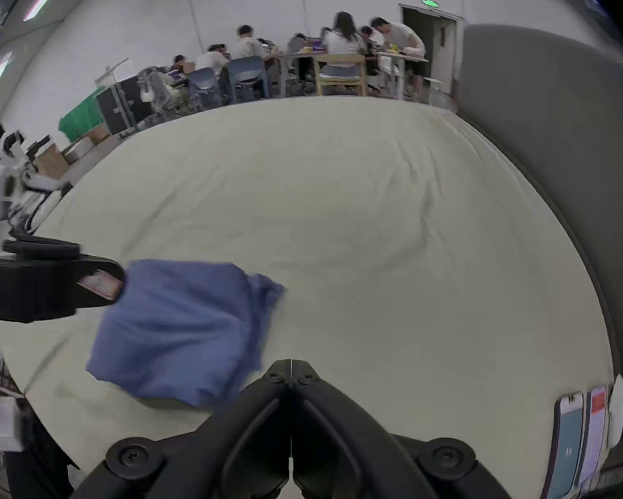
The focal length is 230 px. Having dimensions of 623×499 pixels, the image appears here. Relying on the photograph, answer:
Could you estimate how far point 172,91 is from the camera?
8.455ft

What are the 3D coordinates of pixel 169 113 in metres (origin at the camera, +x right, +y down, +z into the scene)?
(-2.305, -2.369, 2.936)

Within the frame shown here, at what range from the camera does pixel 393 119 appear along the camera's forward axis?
71.8 centimetres

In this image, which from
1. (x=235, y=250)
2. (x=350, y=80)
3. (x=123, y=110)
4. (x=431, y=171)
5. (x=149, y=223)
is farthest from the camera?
(x=123, y=110)

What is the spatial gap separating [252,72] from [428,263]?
10.220ft

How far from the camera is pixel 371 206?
0.38 m

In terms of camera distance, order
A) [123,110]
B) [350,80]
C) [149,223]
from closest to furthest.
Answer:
[149,223] < [350,80] < [123,110]

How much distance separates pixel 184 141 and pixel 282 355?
2.836 feet

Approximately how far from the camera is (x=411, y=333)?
9.17 inches

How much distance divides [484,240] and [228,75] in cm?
369.3

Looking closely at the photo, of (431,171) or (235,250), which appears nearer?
(235,250)

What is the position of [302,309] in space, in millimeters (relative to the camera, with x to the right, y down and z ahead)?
(-10, 70, 260)

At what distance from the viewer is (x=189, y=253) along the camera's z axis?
1.090 ft

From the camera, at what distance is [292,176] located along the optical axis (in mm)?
458

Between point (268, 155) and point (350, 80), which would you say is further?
point (350, 80)

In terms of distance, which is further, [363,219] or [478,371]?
[363,219]

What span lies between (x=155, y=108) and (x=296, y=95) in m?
2.28

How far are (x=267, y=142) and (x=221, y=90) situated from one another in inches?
127.46

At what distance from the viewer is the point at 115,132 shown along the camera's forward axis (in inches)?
132.74

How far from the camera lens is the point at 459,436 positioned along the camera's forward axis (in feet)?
0.49

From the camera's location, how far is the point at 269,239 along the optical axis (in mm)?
340

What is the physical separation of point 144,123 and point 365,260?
20.917ft

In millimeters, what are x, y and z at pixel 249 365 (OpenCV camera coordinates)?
(-63, 121, 212)
